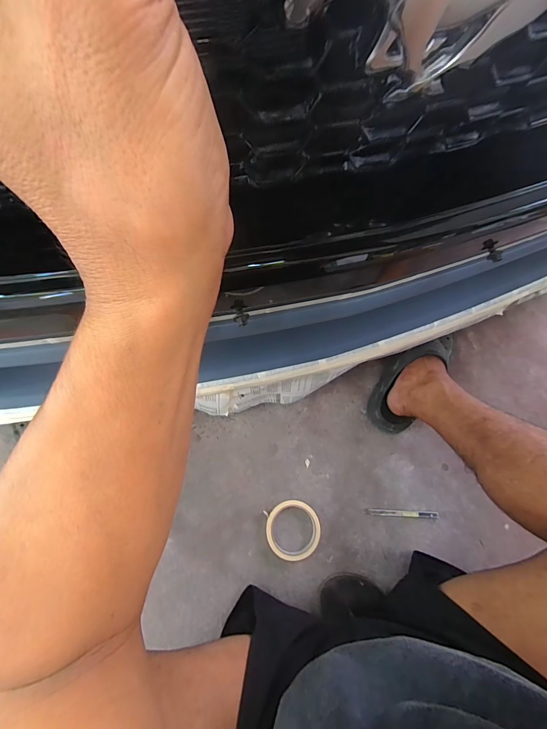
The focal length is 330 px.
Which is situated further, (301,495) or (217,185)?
(301,495)

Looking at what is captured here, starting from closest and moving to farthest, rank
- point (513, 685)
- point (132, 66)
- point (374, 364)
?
point (132, 66)
point (513, 685)
point (374, 364)

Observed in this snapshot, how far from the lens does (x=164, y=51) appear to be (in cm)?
7.2

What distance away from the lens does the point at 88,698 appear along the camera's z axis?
0.15m

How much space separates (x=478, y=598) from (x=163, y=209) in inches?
21.39

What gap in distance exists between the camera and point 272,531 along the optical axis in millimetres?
601

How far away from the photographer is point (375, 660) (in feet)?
1.07

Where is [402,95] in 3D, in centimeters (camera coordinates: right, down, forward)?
(7.3, -15.3, 18.9)

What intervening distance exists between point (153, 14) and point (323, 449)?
656 millimetres

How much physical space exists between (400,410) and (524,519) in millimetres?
244

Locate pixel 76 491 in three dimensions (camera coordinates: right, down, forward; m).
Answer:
(-0.079, 0.051, 0.133)

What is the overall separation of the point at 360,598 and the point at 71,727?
537 mm

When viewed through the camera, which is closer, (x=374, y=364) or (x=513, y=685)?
(x=513, y=685)

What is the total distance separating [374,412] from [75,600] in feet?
1.91

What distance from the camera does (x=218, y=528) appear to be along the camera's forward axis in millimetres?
604

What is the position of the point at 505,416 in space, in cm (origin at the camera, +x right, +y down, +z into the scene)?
(35.6, 8.0, 51.0)

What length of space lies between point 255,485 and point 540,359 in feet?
2.24

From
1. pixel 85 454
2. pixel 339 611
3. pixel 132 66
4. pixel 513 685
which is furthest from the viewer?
pixel 339 611

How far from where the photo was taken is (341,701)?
277 millimetres

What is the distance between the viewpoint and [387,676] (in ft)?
1.02

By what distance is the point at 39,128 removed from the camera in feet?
0.24

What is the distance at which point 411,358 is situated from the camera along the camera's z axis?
0.64 metres

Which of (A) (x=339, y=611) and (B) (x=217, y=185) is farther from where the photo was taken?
(A) (x=339, y=611)
